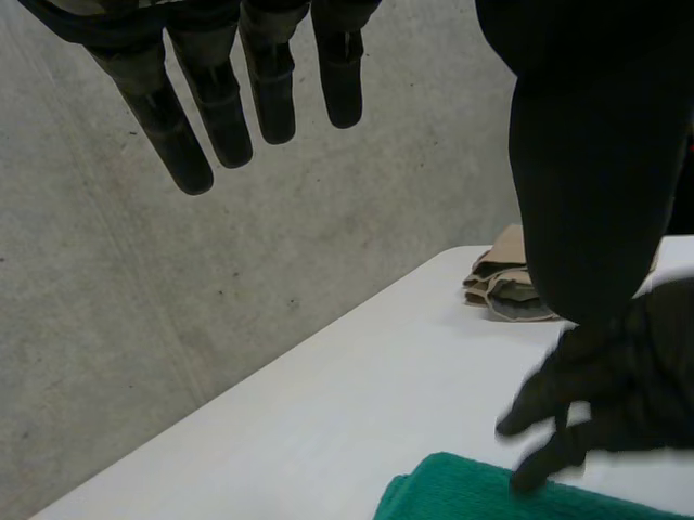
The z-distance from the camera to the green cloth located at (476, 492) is 32.7 cm.
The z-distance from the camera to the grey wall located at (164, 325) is 64.9 cm.
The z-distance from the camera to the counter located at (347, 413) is 51.9 cm.
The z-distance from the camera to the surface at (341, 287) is 84.8 cm.
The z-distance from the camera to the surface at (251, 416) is 59.4 cm.
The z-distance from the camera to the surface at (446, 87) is 102.9 cm.
